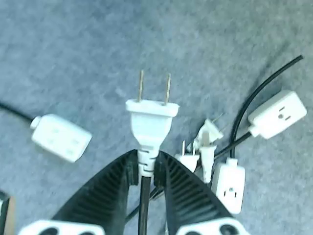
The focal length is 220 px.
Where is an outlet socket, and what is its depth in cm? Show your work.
Position in the image: (61, 138)
Endpoints: (32, 122), (84, 149)
Span in the image = sqrt((84 - 32)**2 + (149 - 122)**2) = 59 px
True span ~ 6.2 cm
Distance = focal length * true span / span in the image = 220 * 6.2 / 59 = 23.1 cm
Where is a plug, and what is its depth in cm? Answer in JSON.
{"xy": [149, 118], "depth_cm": 11.6}
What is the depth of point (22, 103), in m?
0.235
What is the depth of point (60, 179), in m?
0.247
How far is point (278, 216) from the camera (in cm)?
26.2
